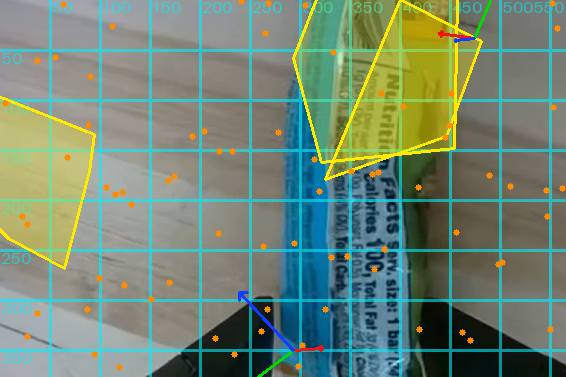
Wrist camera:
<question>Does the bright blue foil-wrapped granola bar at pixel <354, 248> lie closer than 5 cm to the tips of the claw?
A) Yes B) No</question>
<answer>A</answer>
